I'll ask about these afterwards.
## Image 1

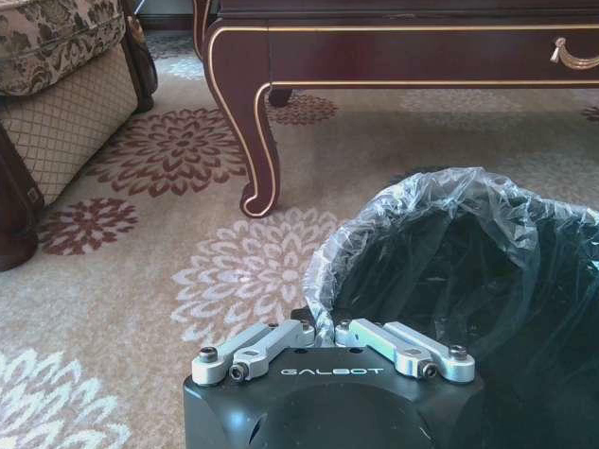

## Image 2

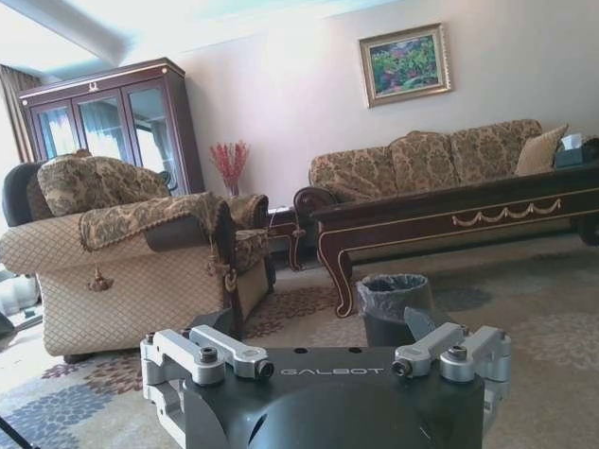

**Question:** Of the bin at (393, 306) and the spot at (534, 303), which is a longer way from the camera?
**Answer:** the spot at (534, 303)

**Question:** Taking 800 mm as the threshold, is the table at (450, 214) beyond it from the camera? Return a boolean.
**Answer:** true

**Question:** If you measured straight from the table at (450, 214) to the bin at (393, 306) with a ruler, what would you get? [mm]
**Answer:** 740 mm

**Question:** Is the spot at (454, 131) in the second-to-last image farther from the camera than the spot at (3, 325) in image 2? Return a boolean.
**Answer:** false

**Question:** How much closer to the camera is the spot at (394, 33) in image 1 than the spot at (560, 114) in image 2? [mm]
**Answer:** 2802 mm

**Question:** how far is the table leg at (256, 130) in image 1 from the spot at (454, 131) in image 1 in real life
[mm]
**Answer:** 784 mm

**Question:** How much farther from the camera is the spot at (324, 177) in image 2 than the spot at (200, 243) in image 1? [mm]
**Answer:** 2618 mm

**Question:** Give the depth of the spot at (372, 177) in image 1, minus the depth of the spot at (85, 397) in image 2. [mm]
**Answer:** -303 mm

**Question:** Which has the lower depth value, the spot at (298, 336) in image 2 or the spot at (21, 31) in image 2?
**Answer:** the spot at (298, 336) in image 2

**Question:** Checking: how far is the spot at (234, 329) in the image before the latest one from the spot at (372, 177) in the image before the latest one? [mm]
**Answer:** 584 mm

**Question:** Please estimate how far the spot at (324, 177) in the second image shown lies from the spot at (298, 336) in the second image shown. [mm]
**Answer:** 2077 mm

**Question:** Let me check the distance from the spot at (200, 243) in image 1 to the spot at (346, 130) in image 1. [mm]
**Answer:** 674 mm

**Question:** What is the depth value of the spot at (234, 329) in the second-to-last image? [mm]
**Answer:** 639 mm

